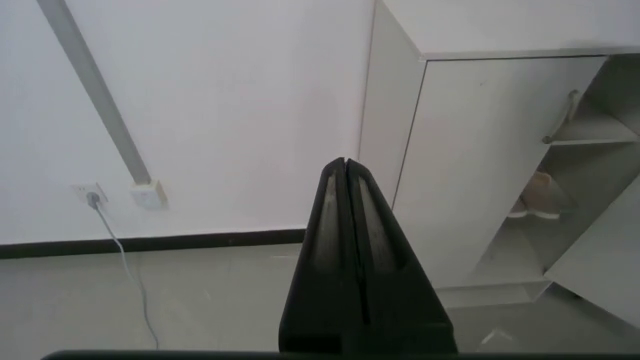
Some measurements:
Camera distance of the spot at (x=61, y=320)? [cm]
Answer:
98.5 cm or so.
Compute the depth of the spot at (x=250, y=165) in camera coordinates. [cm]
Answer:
About 90.4 cm.
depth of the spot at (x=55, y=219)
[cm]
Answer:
About 100.4 cm from the camera.
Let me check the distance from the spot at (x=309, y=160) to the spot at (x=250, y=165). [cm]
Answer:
The distance is about 16.3 cm.
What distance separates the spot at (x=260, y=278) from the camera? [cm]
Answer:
107.5 cm or so.
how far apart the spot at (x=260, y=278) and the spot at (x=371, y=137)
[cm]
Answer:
It comes to 62.4 cm.
